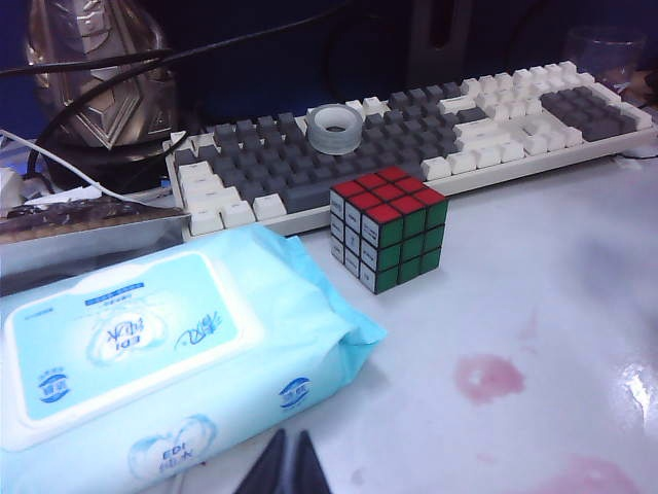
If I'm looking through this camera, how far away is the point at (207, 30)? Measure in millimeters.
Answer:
475
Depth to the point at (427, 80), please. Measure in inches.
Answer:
20.5
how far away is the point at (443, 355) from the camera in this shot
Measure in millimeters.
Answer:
270
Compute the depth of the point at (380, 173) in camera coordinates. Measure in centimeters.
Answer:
32.7
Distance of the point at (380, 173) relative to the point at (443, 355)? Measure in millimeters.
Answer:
131
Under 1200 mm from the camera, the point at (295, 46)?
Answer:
Yes
